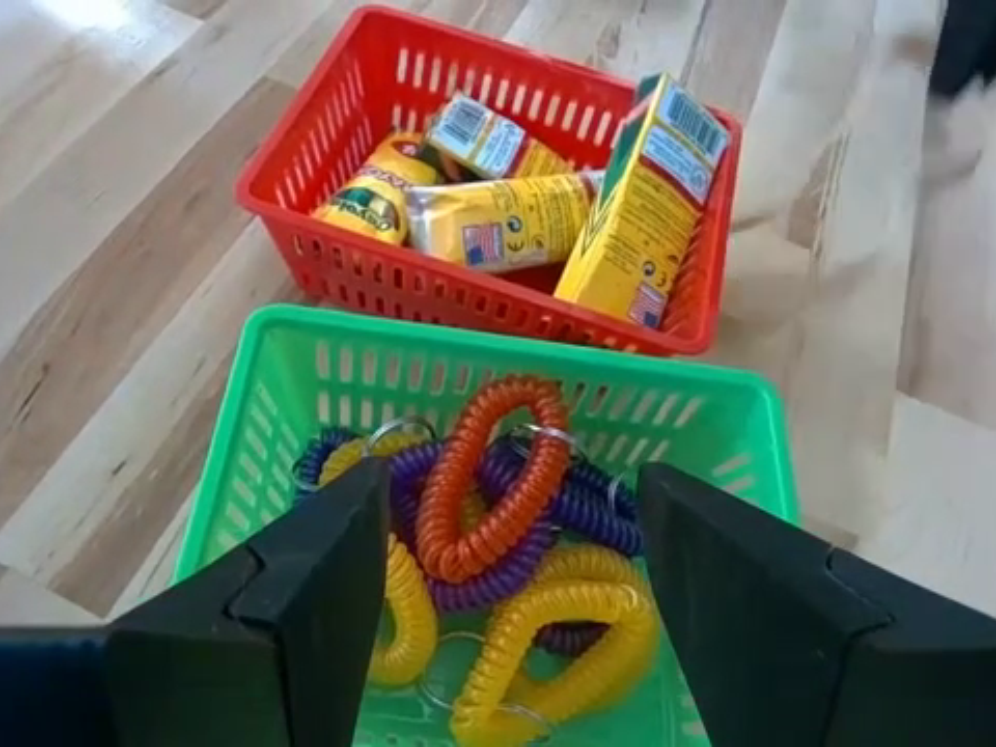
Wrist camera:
Comparing the red basket at x=399, y=61 with the yellow crayon box at x=635, y=237, which one lies closer to the fingertips of the gripper?
a. the yellow crayon box
b. the red basket
a.
Based on the photo, which is farther from the gripper's fingertips: the green basket at x=330, y=370 or the yellow coil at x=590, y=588?
a. the yellow coil
b. the green basket
b.
As seen in the frame, should the yellow packet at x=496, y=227 be carried up or down to reach the yellow coil?
a. up
b. down
b.
If you use the green basket at x=330, y=370 as a reference, is the yellow packet on the left or the right in the photo?
a. left
b. right
b.
